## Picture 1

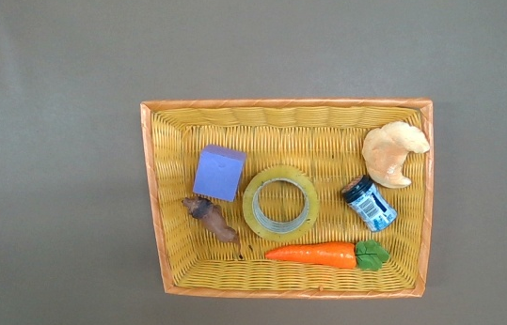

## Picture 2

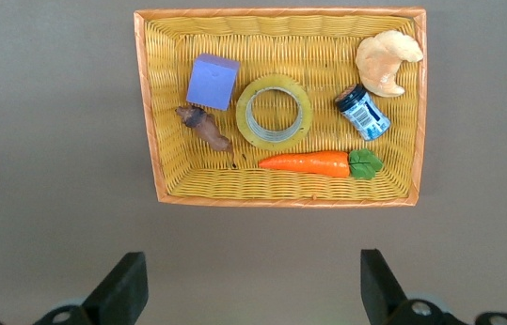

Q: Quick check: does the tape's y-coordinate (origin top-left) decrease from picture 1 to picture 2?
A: yes
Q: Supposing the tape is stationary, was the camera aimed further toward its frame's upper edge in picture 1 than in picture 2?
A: yes
